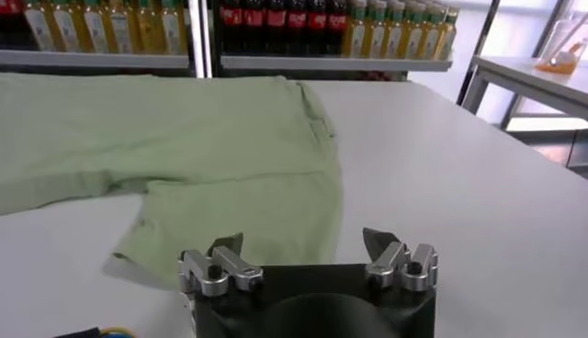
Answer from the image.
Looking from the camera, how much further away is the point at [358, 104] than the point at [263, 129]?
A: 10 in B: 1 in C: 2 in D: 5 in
D
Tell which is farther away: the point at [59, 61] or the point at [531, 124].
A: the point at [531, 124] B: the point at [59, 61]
A
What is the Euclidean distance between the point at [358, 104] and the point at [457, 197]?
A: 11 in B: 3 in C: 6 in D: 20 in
A
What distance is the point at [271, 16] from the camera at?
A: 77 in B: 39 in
B
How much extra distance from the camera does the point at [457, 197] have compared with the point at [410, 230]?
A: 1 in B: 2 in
B
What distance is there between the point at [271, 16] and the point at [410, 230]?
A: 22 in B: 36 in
B
